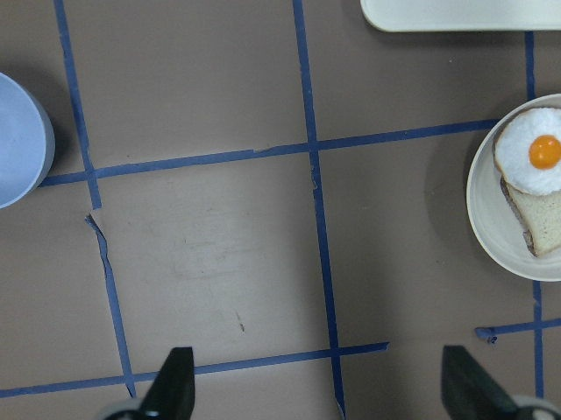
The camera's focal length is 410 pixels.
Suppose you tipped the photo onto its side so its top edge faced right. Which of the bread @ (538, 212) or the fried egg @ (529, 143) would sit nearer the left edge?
The bread.
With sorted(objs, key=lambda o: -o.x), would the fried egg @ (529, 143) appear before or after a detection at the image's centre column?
Before.
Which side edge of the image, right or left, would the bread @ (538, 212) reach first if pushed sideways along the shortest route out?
Right.
